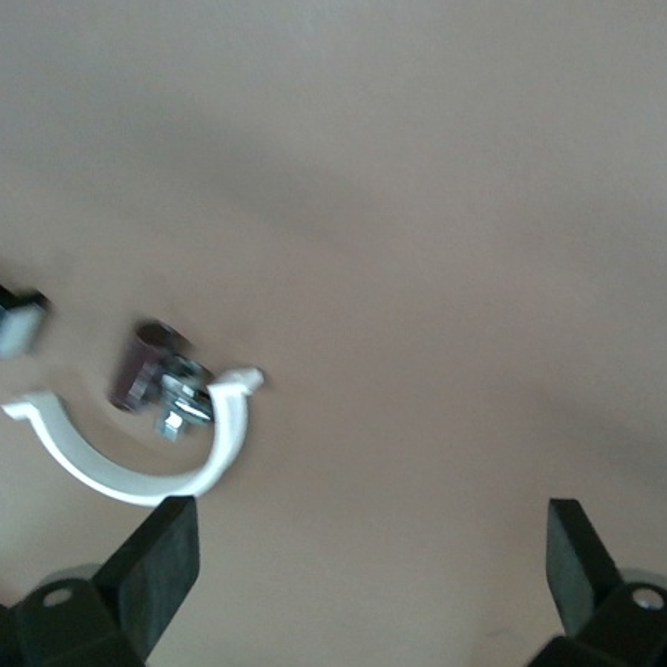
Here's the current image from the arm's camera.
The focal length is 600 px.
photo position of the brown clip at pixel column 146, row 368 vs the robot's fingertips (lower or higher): Higher.
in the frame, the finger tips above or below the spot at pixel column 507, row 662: Above.
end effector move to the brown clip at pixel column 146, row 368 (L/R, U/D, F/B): Left: 16.6 cm, up: 0.1 cm and forward: 23.3 cm.
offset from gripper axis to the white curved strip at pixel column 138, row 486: Left: 19.7 cm and down: 10.0 cm.
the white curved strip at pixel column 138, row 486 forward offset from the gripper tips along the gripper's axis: 27.8 cm.
